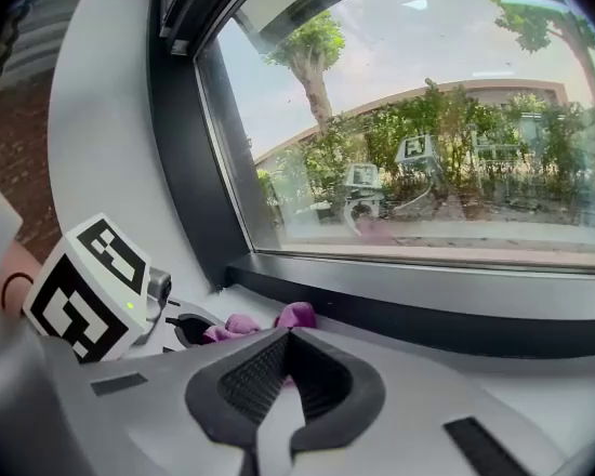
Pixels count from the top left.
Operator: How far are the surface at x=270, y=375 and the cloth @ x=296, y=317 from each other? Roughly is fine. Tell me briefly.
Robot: Close to 11cm.
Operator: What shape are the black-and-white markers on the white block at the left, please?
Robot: The markers are square.
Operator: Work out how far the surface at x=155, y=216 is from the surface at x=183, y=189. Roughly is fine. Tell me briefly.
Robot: That's roughly 9cm.
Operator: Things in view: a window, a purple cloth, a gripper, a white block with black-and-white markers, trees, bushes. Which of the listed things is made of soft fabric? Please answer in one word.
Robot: Cloth
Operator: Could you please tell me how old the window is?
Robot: I'm afraid the photo can't tell me how old the window is.
